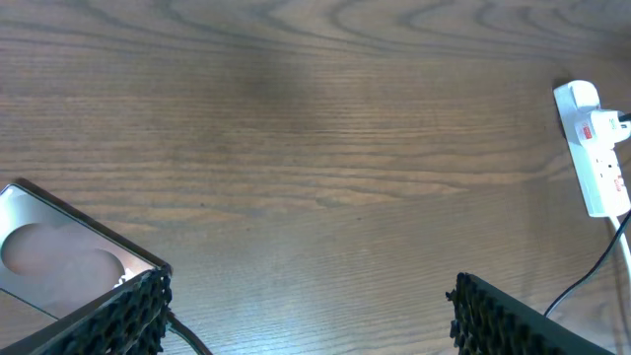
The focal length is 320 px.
How far in front of the tool tip does the phone sit along the gripper's axis, ignoring sideways offset?
Options: 32.5 cm | 15.1 cm
15.1 cm
The phone — left of the gripper or not?
Options: No | Yes
Yes
